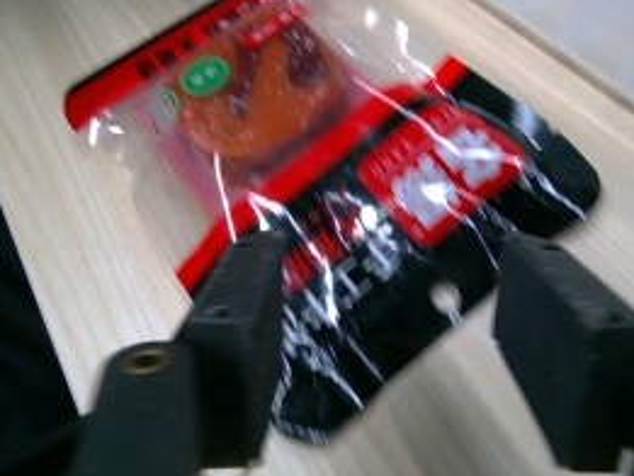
**What's the z-distance of the packet located at [336, 159] from the camera?
A) 6 in B) 10 in**
A

**What's the depth to the spot at [428, 287]?
A) 1 in B) 2 in C) 6 in D) 3 in**
C

**the spot at [569, 180] or the spot at [557, 69] nearer to camera
A) the spot at [557, 69] B) the spot at [569, 180]**
B

**Between the spot at [3, 42] and the spot at [103, 302], which is further from where the shot was taken?
A) the spot at [103, 302] B) the spot at [3, 42]**
B

**Report the depth value at the spot at [618, 137].
A) 18 in B) 6 in C) 11 in**
B

